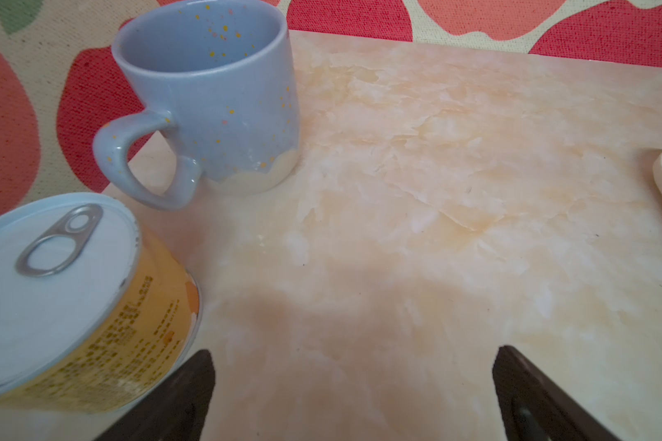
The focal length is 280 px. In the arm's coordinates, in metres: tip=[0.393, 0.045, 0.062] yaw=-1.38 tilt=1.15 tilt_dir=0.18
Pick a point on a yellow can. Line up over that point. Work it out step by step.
Yellow can: pixel (57, 296)
Spot straight below the gripper: (348, 385)
Offset right in the image ≈ -0.107 m
Offset up in the image ≈ 0.020 m
Image right, in the arm's axes = (cos(yaw), sin(yaw)) = (cos(-1.38), sin(-1.38)) = (0.190, -0.982)
Image up, in the arm's axes = (-sin(yaw), cos(yaw)) = (0.982, 0.190)
Move = offset right × image right + offset up × image up = -0.107 × (0.190, -0.982) + 0.020 × (0.982, 0.190) = (-0.001, 0.109) m
New position = tip + move = (0.393, 0.045) + (-0.001, 0.109) = (0.392, 0.154) m
Distance to move = √((-0.001)² + 0.109²) = 0.109 m
Lined up to begin with (within 0.02 m)? 0.109 ≥ 0.02, so no
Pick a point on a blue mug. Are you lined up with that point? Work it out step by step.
Blue mug: pixel (212, 91)
Spot straight below the gripper: (348, 385)
Offset right in the image ≈ -0.066 m
Offset up in the image ≈ 0.103 m
Image right, in the arm's axes = (cos(yaw), sin(yaw)) = (cos(-1.38), sin(-1.38)) = (0.190, -0.982)
Image up, in the arm's axes = (-sin(yaw), cos(yaw)) = (0.982, 0.190)
Move = offset right × image right + offset up × image up = -0.066 × (0.190, -0.982) + 0.103 × (0.982, 0.190) = (0.089, 0.084) m
New position = tip + move = (0.393, 0.045) + (0.089, 0.084) = (0.482, 0.129) m
Distance to move = √(0.089² + 0.084²) = 0.122 m
Lined up (within 0.02 m)? 0.122 ≥ 0.02, so no
